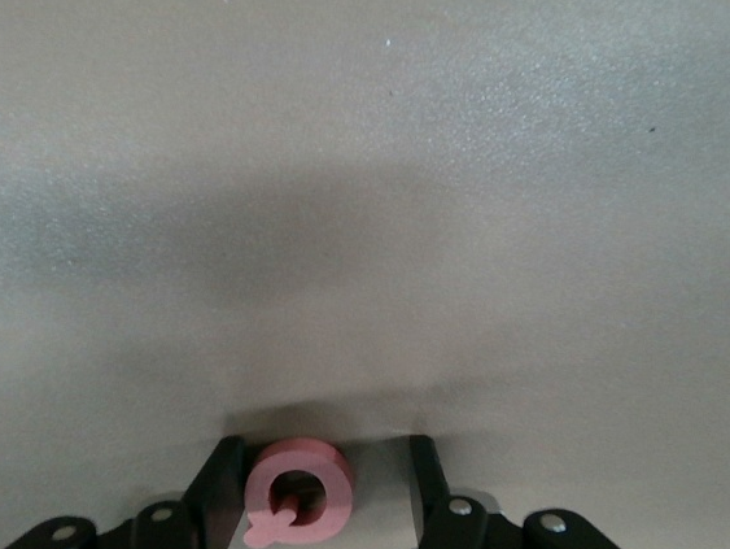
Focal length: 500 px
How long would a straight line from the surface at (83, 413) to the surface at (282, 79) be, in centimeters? 11.3
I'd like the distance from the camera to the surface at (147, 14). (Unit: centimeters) 12.7
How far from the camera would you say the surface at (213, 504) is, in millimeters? 123
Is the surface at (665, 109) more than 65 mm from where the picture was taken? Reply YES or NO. YES.
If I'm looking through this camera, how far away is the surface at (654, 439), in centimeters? 15.2
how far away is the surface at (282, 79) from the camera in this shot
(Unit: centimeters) 13.0
